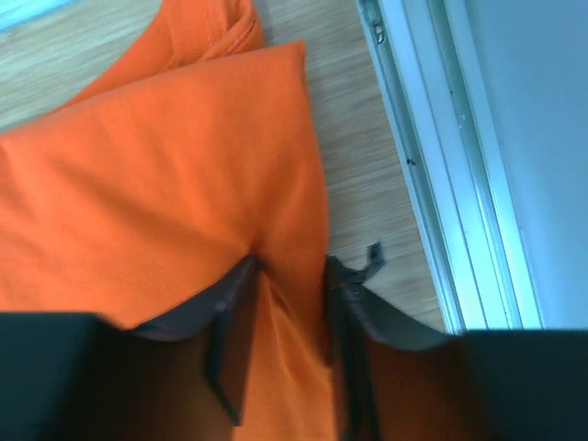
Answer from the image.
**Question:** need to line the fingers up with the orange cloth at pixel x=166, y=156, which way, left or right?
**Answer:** Horizontally, the orange cloth at pixel x=166, y=156 is offset from the gripper to the left.

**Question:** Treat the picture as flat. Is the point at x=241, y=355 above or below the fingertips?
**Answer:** In the picture, the point at x=241, y=355 is below the fingertips.

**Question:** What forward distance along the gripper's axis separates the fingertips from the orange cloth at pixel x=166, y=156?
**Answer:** The forward offset of the orange cloth at pixel x=166, y=156 from the gripper's fingertips along the gripper's pointing direction is 29 millimetres.

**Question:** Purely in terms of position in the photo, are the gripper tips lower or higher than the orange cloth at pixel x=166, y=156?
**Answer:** The gripper tips are lower in the photo.

